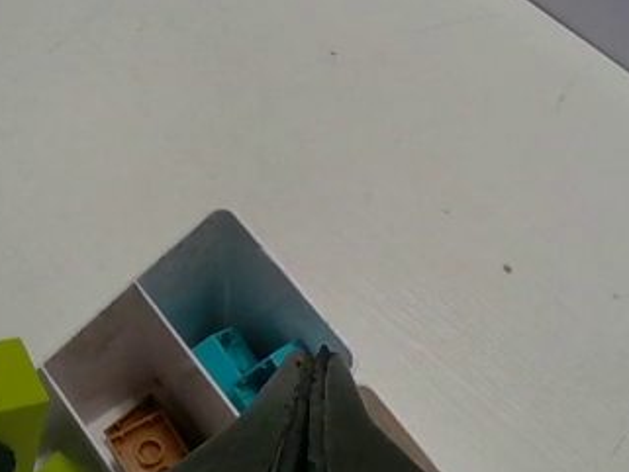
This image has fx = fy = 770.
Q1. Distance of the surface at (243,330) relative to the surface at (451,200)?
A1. 7.7 inches

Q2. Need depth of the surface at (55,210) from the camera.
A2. 19.0 inches

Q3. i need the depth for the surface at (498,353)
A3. 18.1 inches

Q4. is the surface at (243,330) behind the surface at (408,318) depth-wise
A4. no

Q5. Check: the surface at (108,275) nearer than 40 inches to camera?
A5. yes

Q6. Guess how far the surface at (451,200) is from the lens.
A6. 20.4 inches

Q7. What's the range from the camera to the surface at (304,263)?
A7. 18.9 inches

